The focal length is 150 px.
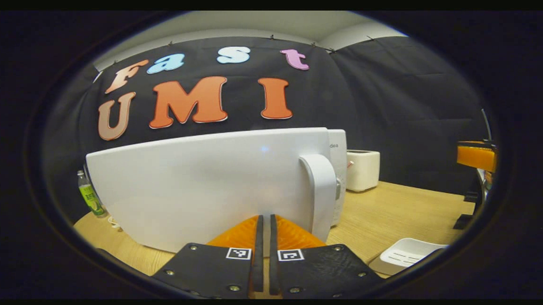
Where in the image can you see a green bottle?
[89,195]

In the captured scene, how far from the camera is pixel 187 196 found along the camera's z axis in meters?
0.134

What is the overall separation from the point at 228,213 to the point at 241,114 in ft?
1.721

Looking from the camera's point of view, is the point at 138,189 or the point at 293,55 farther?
the point at 293,55

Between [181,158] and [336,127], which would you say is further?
[336,127]

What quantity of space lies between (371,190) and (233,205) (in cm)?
46.3

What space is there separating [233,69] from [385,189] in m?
0.842

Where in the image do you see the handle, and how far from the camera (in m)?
(319,193), 0.132 m

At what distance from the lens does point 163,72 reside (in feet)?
1.809

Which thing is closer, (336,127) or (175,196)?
(175,196)

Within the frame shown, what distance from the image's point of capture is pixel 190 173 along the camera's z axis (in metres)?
0.132

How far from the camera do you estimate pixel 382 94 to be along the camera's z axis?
0.678 m

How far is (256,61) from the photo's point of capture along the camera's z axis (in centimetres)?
61.2

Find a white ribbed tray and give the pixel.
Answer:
(406, 253)

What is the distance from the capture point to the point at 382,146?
651 mm

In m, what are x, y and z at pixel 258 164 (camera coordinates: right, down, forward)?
(-0.012, 0.013, 0.143)

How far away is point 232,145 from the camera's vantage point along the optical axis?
137 mm

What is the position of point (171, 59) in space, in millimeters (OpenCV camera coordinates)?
(-558, -618, 560)

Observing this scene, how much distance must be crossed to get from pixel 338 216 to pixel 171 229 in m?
0.281

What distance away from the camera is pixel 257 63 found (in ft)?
2.006
